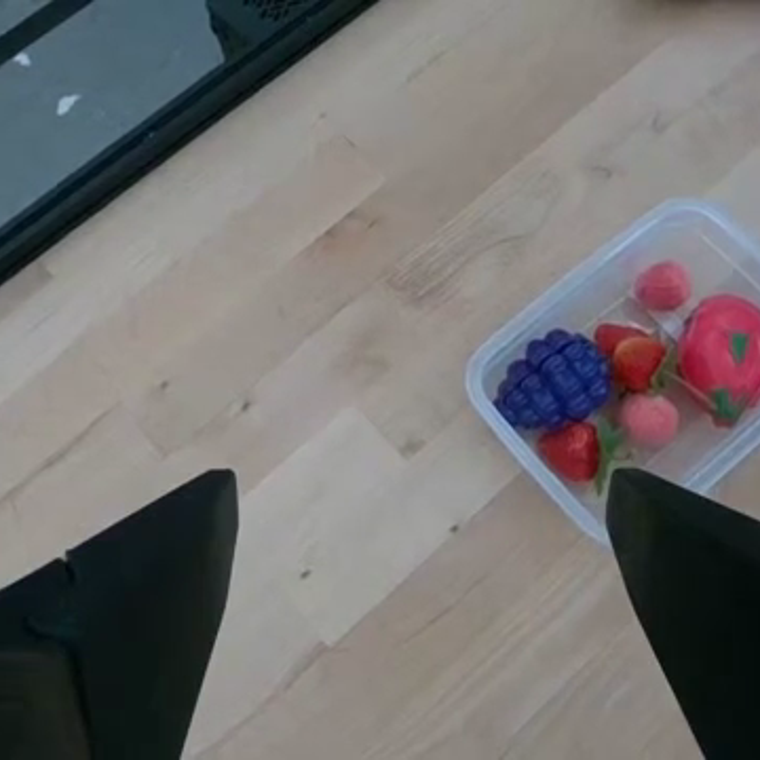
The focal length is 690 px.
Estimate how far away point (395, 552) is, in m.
0.37
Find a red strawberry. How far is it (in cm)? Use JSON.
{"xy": [640, 355], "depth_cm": 35.2}
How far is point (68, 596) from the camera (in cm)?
6.5
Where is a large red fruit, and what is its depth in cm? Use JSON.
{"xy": [729, 347], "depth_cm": 34.5}
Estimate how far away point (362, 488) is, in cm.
38.4
